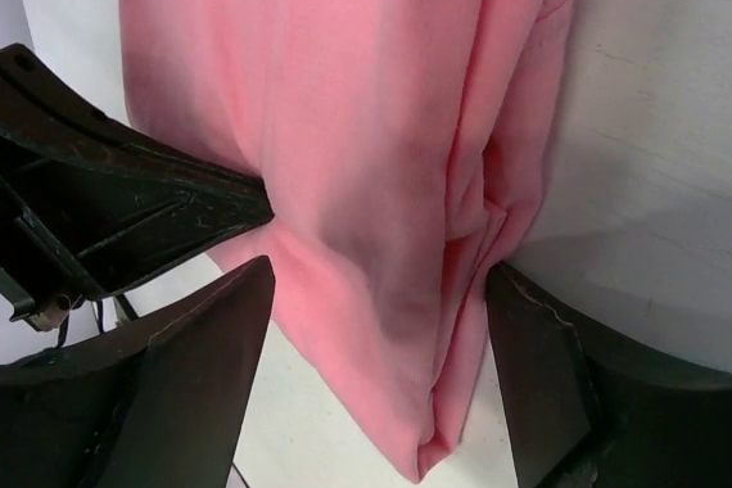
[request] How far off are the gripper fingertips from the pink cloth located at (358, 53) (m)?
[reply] ~0.062 m.
